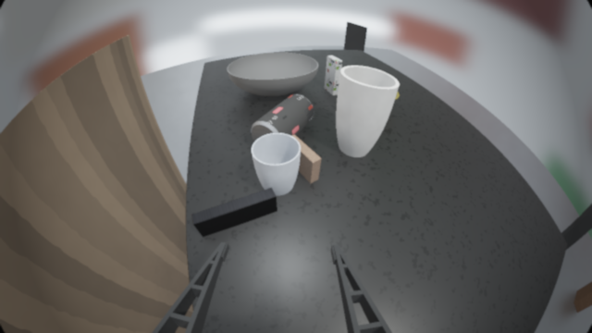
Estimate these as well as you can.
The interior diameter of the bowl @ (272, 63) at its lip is 0.236 m.
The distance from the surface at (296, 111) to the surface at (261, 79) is 0.134 m.
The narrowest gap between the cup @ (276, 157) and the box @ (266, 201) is 0.007 m.
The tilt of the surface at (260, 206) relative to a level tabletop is 89°.
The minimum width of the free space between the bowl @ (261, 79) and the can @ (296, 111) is 0.048 m.
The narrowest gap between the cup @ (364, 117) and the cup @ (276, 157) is 0.089 m.
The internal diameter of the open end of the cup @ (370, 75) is 0.083 m.
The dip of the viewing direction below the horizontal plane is 46°.
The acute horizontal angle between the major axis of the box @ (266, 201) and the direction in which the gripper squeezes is 25°.
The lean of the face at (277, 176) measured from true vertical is 3°.
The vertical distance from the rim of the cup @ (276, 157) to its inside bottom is 0.066 m.
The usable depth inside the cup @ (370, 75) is 0.138 m.
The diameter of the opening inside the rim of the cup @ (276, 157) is 0.061 m.
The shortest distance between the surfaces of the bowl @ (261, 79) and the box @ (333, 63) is 0.025 m.
